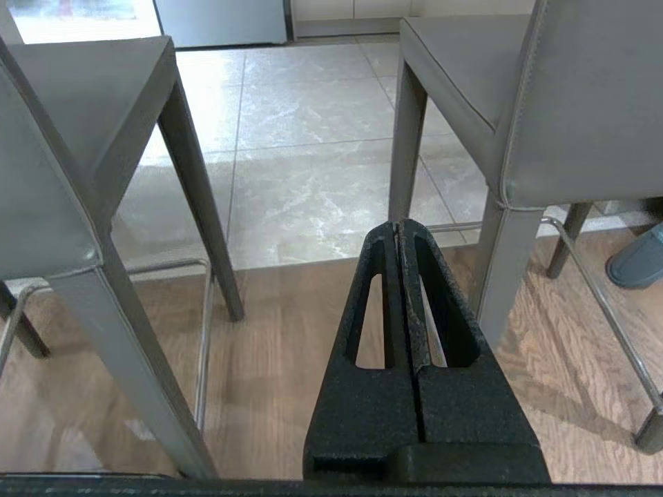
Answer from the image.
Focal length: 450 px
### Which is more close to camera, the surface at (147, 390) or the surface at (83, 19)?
Going with the surface at (147, 390).

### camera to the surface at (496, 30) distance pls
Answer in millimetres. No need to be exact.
551 mm, roughly.

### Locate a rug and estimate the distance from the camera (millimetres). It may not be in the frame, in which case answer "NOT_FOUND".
NOT_FOUND

